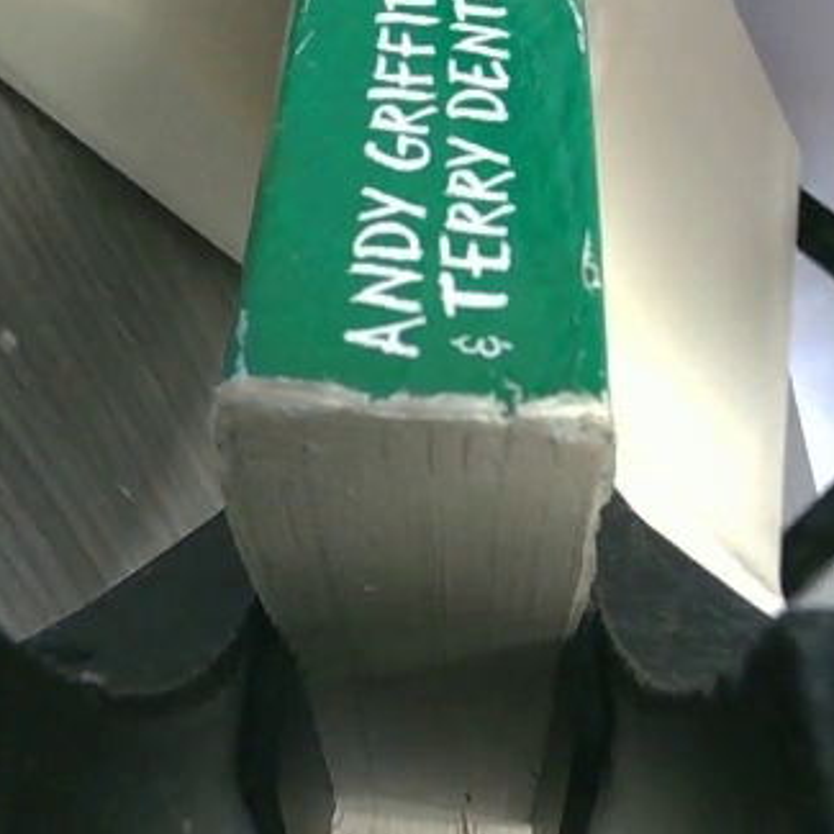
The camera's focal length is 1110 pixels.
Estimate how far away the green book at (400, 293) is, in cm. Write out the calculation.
Real size: about 2.4 cm
Endpoints: (242, 304), (598, 281)
Apparent size = sqrt((598 - 242)^2 + (304 - 281)^2) = 357 px
Depth = focal length * real size / apparent size = 1110 * 2.4 / 357 = 7.5 cm
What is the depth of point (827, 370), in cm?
63.4
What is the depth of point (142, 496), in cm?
20.5
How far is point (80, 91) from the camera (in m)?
0.178
